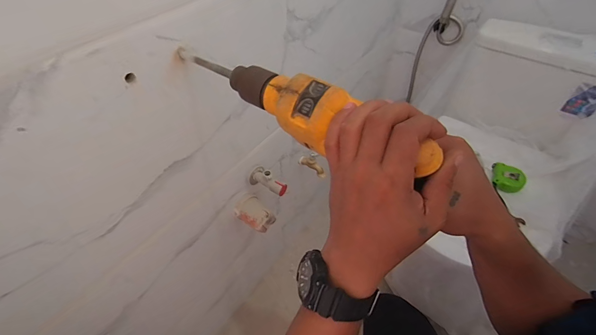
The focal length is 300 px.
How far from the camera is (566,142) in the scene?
0.773m

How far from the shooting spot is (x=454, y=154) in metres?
0.241

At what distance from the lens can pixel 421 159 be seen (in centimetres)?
23.0

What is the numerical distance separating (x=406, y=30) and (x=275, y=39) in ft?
2.017

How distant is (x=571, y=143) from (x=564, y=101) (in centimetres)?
12.0

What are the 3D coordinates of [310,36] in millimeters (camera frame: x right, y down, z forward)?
(25, -263, 603)

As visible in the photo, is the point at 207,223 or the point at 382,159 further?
the point at 207,223

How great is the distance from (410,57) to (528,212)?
0.601 m

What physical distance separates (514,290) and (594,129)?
662 millimetres

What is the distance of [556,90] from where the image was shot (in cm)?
72.2

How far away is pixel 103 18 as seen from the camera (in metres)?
0.301

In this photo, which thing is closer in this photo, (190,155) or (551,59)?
(190,155)

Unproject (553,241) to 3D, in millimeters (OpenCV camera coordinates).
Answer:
(533, 153, 624)

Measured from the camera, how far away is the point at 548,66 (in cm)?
70.2

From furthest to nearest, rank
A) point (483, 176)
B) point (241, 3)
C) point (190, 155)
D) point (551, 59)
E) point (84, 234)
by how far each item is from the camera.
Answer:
point (551, 59), point (190, 155), point (241, 3), point (84, 234), point (483, 176)

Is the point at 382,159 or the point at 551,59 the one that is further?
the point at 551,59

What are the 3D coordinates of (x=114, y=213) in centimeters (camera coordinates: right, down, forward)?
(-25.1, 6.3, 40.9)

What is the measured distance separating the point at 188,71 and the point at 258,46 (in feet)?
0.467

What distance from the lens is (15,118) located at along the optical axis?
0.277 m

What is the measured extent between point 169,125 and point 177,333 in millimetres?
562

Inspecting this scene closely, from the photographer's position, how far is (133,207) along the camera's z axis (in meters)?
0.431

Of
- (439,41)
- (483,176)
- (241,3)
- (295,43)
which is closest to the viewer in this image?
(483,176)

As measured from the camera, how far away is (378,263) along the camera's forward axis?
0.239 meters
